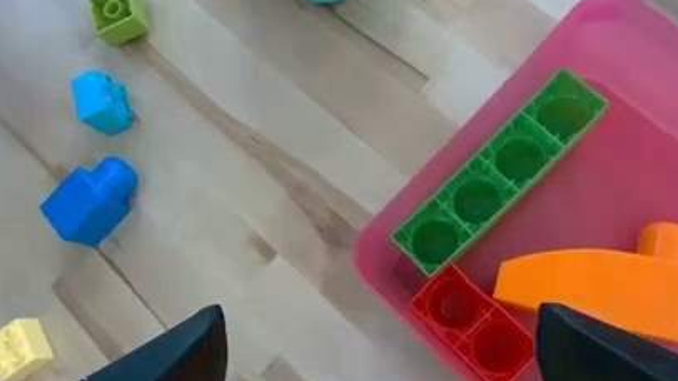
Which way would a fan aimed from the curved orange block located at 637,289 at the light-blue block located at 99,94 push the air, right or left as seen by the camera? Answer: Left.
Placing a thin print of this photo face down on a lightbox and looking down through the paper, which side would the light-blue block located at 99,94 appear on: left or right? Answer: Right.
